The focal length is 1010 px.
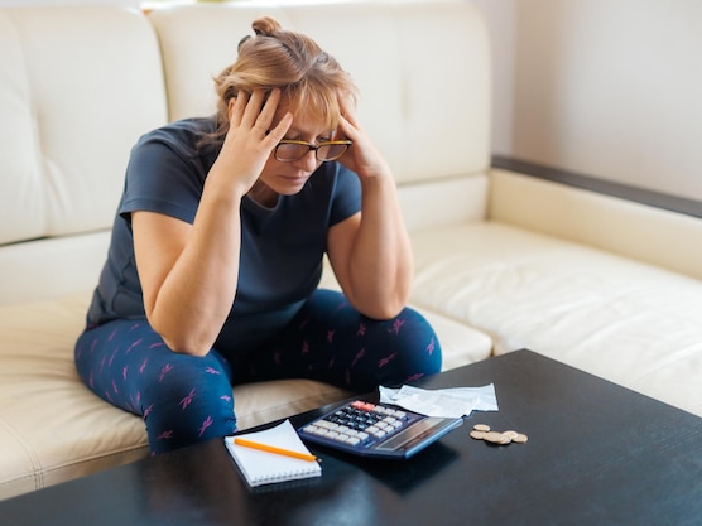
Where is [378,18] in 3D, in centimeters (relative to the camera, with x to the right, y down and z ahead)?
(7, -65, 265)

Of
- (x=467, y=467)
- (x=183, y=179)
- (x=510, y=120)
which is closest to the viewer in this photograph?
(x=467, y=467)

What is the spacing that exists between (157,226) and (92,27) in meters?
0.85

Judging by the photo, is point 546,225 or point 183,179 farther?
point 546,225

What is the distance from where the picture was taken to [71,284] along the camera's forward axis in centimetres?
225

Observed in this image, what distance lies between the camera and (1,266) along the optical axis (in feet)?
7.04

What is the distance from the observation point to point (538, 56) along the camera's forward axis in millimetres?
3212

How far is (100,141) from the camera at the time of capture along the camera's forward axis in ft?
7.29

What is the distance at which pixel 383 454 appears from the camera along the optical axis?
1344 mm

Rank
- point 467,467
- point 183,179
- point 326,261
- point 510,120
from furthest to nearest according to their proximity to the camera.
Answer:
point 510,120 → point 326,261 → point 183,179 → point 467,467

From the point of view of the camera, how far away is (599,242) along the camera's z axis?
2674 millimetres

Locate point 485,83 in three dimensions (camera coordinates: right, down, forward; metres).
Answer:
(0.39, -0.52, 2.90)

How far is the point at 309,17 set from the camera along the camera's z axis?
8.33 feet

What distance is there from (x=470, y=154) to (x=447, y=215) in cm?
19

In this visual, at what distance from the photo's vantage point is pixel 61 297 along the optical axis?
2237 mm

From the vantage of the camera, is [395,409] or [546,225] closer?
[395,409]

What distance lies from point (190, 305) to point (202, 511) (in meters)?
0.38

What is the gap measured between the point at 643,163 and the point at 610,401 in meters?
1.51

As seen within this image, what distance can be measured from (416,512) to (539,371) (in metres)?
0.53

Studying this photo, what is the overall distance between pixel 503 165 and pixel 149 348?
1620 millimetres

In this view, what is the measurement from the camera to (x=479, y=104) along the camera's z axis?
289 centimetres

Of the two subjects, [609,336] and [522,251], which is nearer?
[609,336]

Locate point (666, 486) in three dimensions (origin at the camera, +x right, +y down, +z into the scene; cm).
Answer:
(40, 29, 129)
